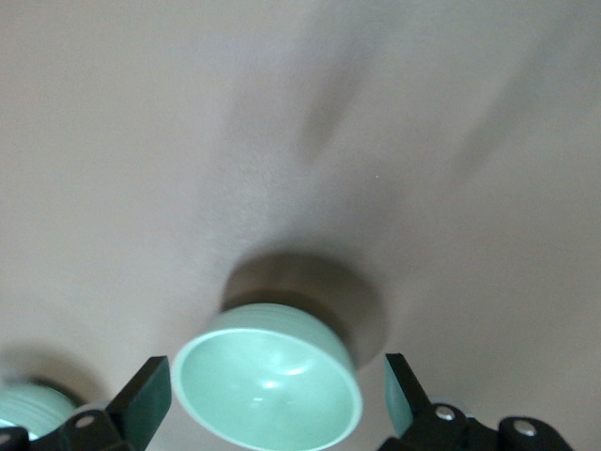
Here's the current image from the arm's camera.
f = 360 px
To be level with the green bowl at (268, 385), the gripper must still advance 11.8 cm.
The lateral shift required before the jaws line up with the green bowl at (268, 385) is 1.6 cm left.
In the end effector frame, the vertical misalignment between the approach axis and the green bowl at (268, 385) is 8.2 cm down.
